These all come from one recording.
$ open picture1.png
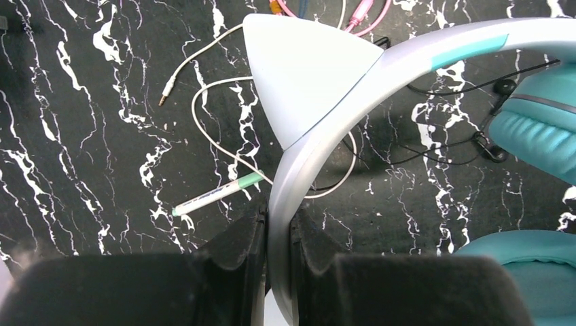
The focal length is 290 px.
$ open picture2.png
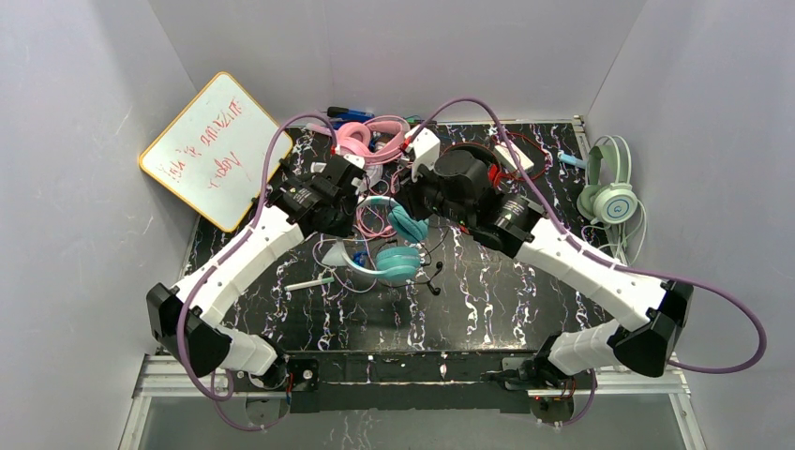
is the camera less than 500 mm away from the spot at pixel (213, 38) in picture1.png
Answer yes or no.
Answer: yes
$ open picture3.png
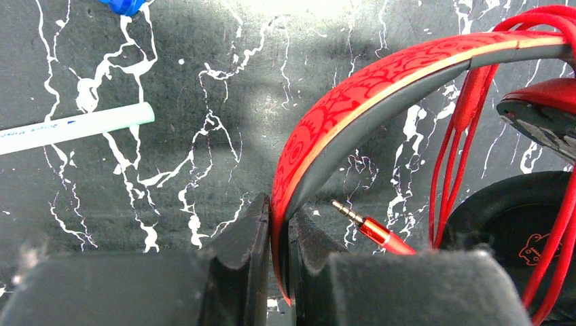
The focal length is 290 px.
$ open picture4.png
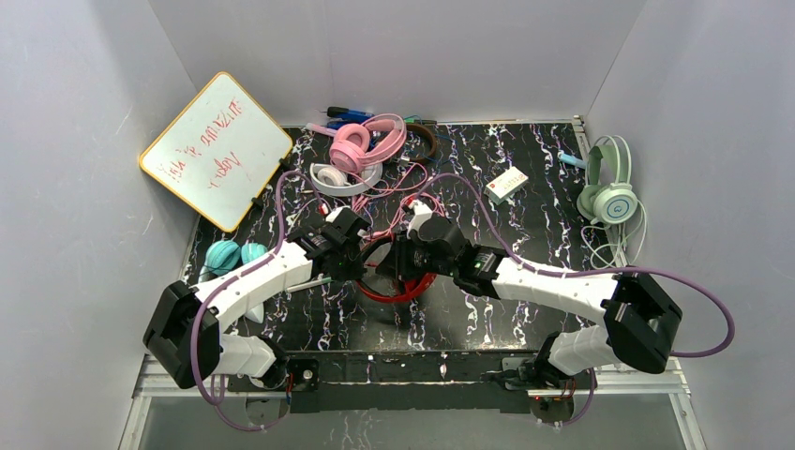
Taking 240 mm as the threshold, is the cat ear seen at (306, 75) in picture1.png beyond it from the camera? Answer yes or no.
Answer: no
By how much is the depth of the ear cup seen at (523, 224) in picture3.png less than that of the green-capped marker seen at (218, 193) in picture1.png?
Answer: 194 mm
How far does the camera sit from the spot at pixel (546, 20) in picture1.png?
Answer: around 86 mm
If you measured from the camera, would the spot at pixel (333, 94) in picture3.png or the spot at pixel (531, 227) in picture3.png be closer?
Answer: the spot at pixel (333, 94) in picture3.png
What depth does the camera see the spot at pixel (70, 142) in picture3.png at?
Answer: around 179 mm
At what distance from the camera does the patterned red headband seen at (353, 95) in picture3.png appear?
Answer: around 100 mm
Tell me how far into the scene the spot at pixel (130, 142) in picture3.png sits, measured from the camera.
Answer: around 187 mm
